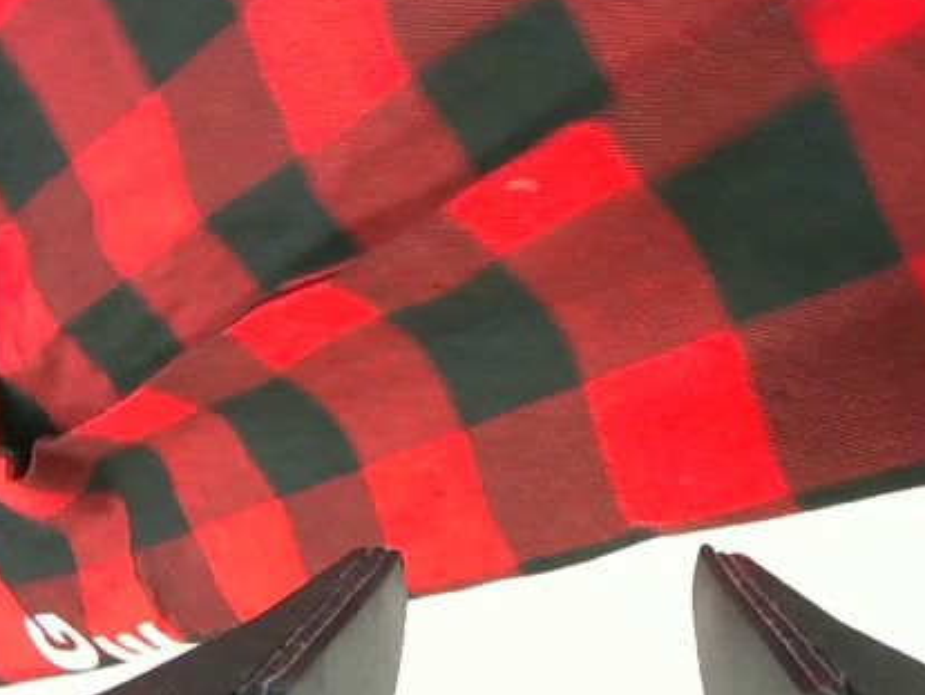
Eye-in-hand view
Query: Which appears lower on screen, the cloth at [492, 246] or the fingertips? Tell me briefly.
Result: The fingertips are lower in the image.
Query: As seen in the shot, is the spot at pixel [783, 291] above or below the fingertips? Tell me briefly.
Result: In the shot, the spot at pixel [783, 291] is above the fingertips.
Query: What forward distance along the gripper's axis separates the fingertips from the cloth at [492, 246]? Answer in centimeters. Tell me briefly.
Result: About 8.2 cm along the axis.
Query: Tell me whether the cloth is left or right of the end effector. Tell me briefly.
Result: The cloth? left.
